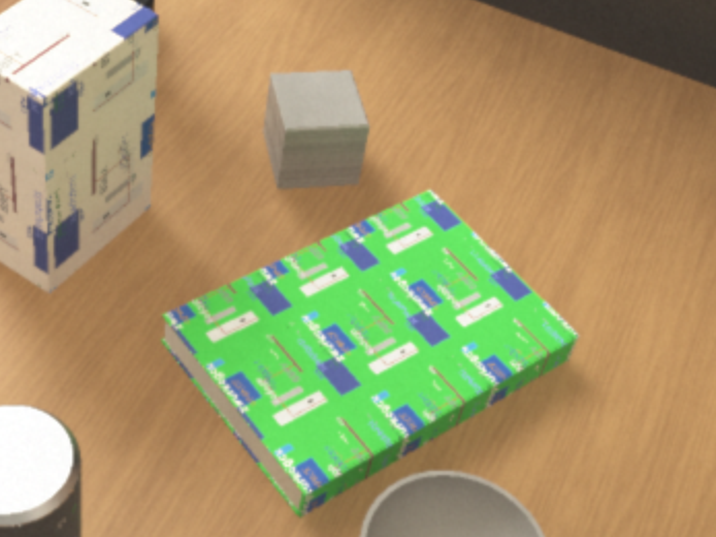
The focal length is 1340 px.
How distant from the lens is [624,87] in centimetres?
105.9

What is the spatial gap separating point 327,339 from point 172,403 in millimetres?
101

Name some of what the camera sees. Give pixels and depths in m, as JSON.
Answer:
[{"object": "block", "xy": [314, 129], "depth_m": 0.892}, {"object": "box", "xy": [56, 124], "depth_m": 0.743}, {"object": "can", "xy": [13, 521], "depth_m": 0.600}, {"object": "book", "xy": [364, 348], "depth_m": 0.816}]

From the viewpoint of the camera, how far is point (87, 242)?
0.848 m

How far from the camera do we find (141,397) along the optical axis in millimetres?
798

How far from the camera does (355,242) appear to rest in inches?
34.34

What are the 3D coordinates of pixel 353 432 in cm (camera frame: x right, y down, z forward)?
(-0.3, 9.4, 77.4)

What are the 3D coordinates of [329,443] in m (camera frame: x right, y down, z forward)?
(-0.017, 0.099, 0.766)

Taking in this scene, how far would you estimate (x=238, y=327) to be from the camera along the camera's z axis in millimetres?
812

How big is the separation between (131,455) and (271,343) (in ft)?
0.349

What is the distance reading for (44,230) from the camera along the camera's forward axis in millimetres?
797

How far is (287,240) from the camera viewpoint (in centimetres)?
89.9

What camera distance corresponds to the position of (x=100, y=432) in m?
0.778
